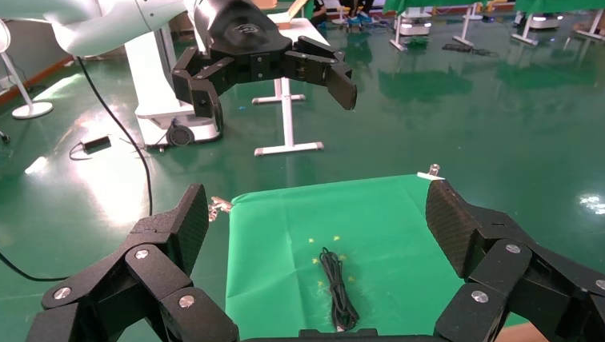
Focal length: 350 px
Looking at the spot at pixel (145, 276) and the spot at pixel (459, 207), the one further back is the spot at pixel (459, 207).
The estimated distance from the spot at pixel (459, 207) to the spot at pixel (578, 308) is 4.5 centimeters.
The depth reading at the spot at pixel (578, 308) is 8.9 centimeters.
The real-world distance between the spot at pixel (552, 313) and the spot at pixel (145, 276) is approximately 10.9 centimeters.
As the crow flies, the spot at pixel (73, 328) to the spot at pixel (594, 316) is 11.9 centimeters.
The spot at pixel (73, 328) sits 7.5 centimeters from the camera.
